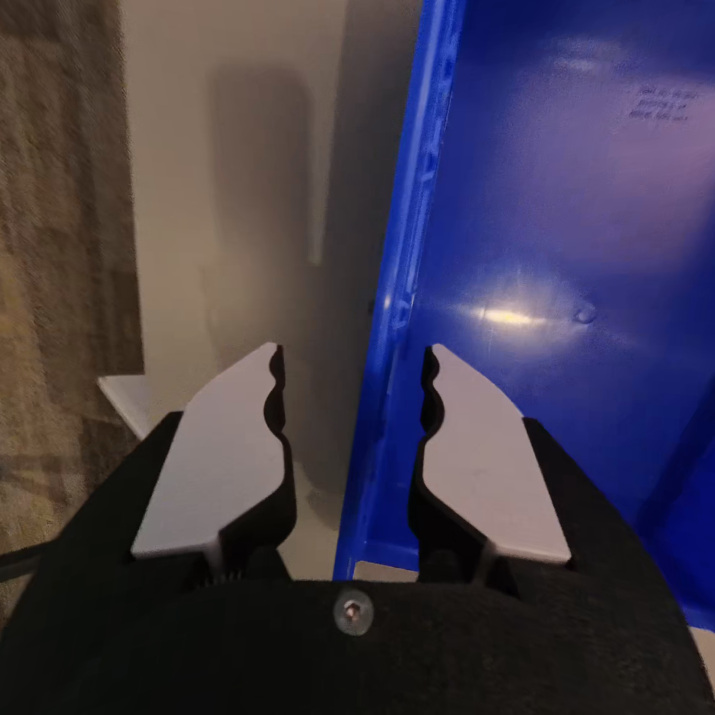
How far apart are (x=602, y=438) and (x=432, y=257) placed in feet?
0.485

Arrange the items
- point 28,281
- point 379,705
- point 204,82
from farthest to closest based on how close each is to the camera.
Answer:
point 28,281 → point 204,82 → point 379,705

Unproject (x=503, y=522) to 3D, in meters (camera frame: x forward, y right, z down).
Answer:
(0.065, 0.028, 0.031)

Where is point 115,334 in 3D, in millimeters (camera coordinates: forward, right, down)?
(1031, -714, -67)

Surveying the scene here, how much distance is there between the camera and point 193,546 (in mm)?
60

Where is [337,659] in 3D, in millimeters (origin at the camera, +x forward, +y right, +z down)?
(44, -3, 39)

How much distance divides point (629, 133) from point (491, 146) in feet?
0.196

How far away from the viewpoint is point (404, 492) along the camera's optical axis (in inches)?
8.96

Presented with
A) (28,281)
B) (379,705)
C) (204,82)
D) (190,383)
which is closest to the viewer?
(379,705)

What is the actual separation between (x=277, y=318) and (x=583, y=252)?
0.545 ft

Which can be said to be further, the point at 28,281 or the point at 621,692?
the point at 28,281

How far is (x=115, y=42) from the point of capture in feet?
2.645

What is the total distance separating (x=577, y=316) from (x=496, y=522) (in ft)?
0.527

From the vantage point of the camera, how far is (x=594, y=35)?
0.151 meters

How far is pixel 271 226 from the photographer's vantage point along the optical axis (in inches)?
7.52

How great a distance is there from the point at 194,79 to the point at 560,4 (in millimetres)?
166

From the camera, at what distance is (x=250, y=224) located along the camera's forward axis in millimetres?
192

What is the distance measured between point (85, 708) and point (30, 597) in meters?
0.023

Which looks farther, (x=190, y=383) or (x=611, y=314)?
(x=190, y=383)

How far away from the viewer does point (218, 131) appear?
18.0 cm

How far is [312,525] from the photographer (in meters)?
0.253

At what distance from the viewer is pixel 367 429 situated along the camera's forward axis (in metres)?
0.128
